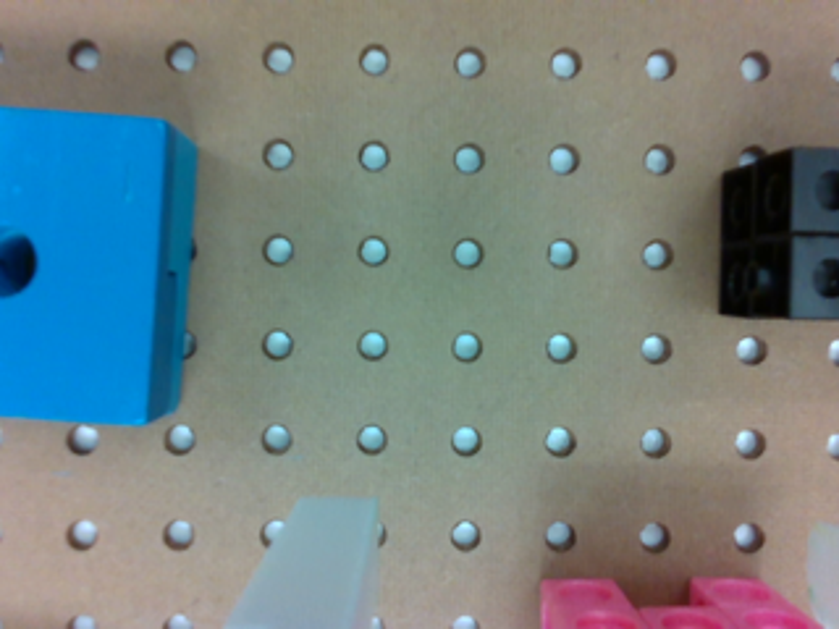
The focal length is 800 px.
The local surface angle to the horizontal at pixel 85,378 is 1°.
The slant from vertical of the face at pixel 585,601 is 1°.
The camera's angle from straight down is 1°.
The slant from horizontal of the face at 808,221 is 1°.
